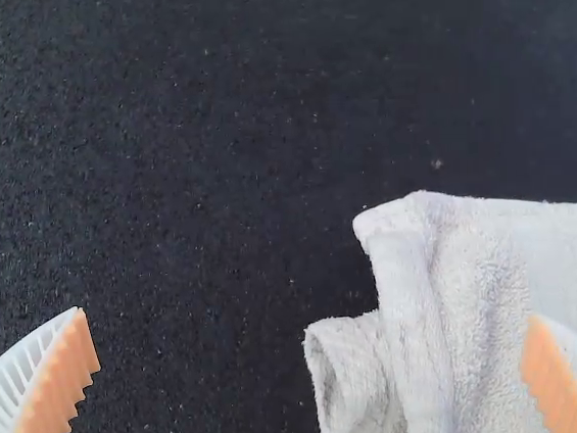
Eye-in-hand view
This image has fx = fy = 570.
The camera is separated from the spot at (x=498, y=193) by 21 cm.
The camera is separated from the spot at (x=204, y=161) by 19 cm.
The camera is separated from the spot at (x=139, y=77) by 20 cm.
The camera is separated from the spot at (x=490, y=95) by 22 cm.
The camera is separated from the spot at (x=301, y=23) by 22 cm.
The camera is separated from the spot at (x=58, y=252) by 18 cm.
